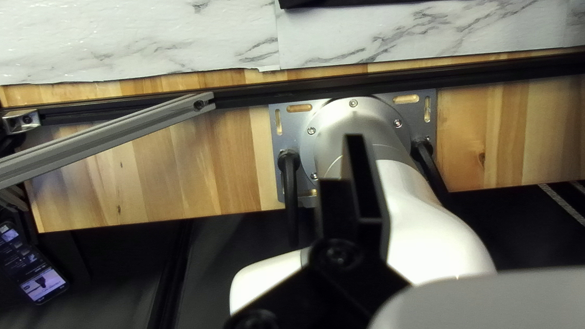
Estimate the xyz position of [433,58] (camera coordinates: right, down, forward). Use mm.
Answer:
(152, -115, 591)

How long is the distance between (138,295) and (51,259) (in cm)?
20.1

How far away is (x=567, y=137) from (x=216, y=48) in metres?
0.42

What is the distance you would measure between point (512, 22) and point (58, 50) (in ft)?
1.57

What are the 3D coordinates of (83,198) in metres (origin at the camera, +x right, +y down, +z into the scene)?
(-0.245, 0.040, 0.649)

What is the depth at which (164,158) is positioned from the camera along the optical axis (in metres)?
0.63

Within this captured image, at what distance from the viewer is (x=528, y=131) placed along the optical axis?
63.8cm

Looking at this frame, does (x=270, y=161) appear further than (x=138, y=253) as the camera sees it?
No

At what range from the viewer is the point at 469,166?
65.3 centimetres

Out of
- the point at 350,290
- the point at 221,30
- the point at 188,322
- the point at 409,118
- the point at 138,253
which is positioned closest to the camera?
the point at 350,290

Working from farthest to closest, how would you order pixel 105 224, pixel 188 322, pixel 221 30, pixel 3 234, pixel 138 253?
pixel 138 253, pixel 188 322, pixel 3 234, pixel 105 224, pixel 221 30

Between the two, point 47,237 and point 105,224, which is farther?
point 47,237

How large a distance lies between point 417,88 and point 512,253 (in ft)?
1.55

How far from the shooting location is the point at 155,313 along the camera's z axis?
0.97m

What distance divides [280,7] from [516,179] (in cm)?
34.9

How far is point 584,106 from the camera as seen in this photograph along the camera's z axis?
627 millimetres

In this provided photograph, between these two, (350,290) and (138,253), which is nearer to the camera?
(350,290)

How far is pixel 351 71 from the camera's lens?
1.958ft

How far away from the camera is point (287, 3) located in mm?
548

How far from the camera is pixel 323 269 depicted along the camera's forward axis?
0.337ft

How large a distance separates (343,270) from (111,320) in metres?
0.98

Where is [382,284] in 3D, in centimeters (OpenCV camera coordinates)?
(1.6, 2.1, 9.9)

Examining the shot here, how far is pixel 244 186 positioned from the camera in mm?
652
